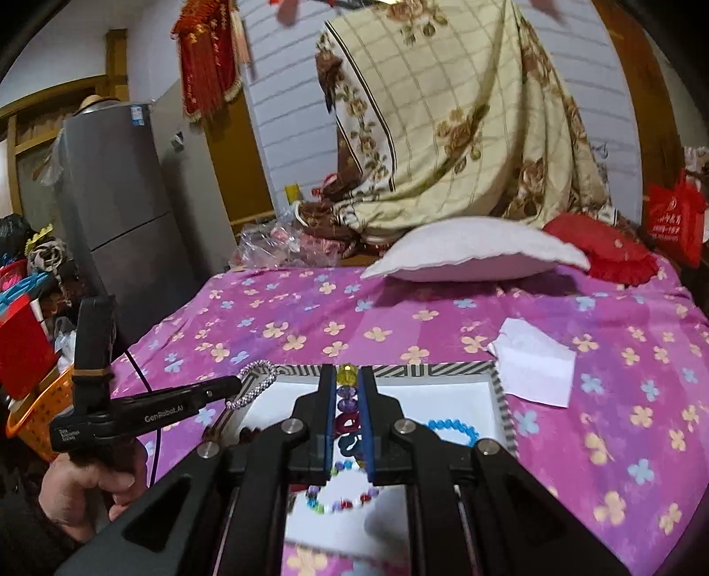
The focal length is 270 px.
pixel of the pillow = (474, 257)
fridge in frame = Yep
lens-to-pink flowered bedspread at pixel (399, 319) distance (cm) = 47
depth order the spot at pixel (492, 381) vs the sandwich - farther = No sandwich visible
